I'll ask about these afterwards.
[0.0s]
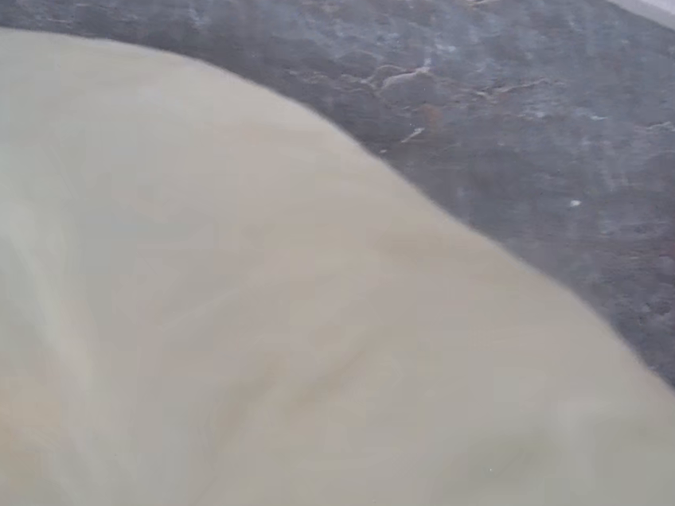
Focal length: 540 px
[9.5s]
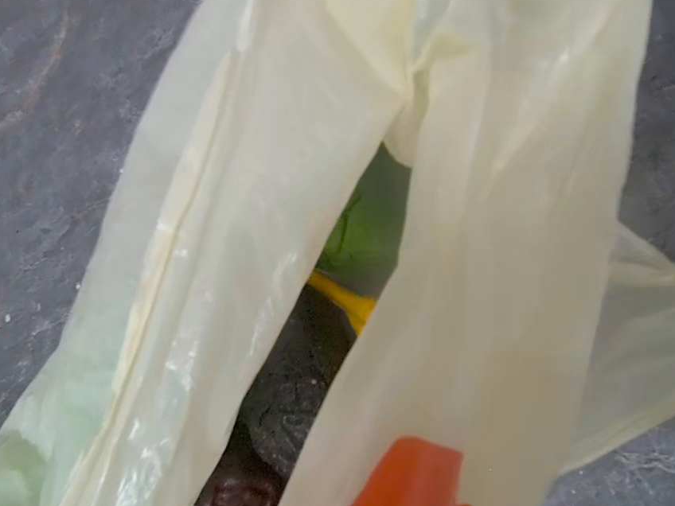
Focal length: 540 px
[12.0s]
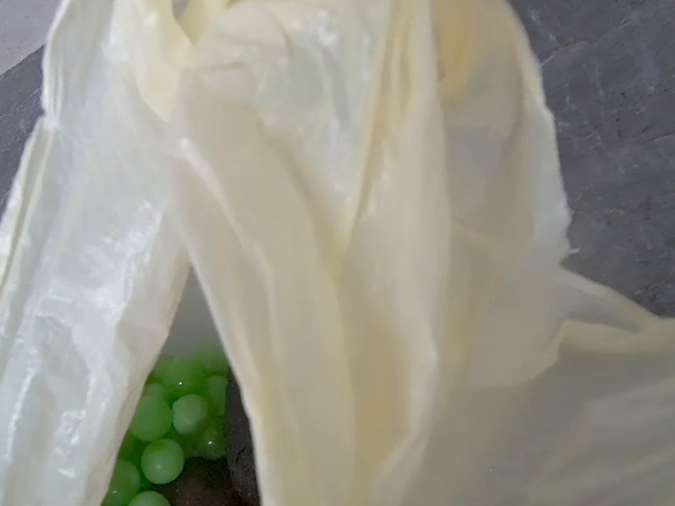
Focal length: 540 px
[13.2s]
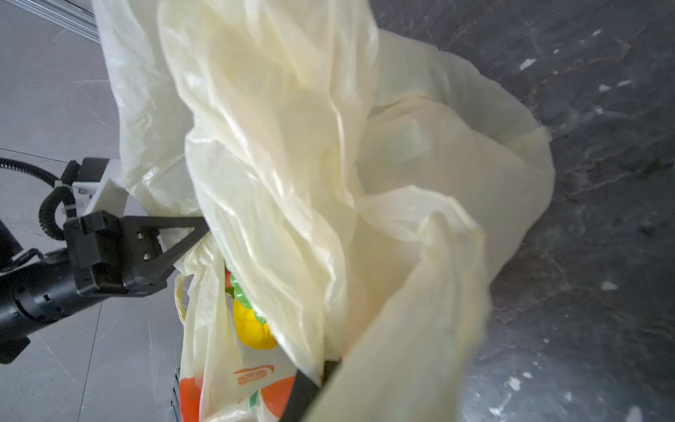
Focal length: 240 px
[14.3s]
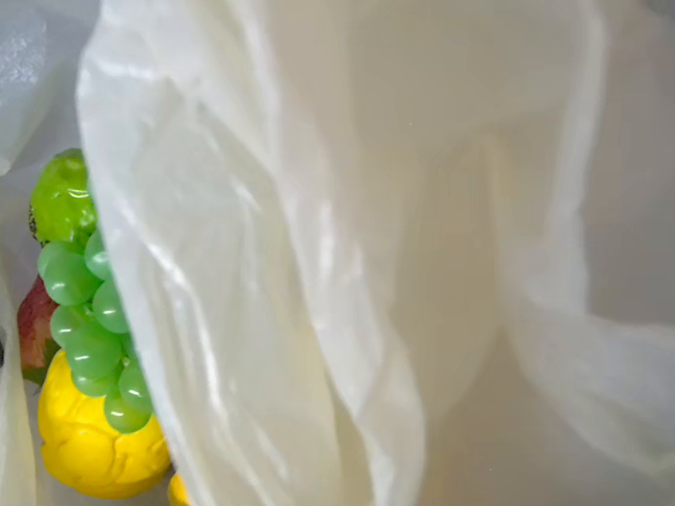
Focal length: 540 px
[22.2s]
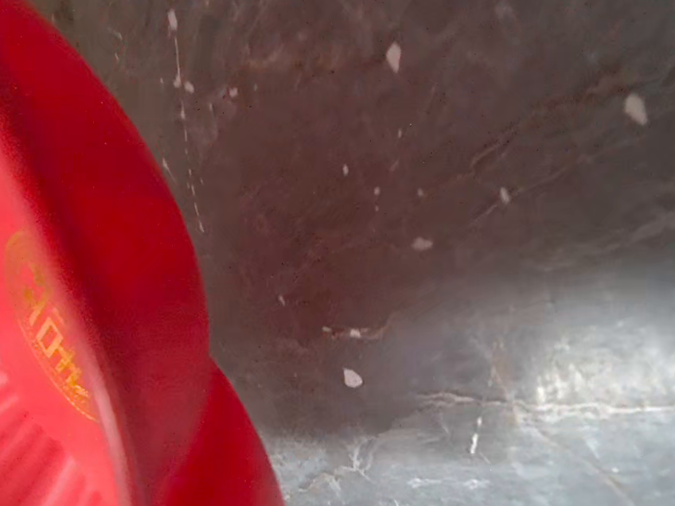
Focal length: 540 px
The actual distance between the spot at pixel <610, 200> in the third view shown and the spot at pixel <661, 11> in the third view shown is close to 3.0 in.
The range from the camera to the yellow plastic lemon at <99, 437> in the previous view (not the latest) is 7.8 in.
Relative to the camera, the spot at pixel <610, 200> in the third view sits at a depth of 8.8 in.
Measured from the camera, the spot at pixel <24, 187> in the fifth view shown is 9.9 in away.
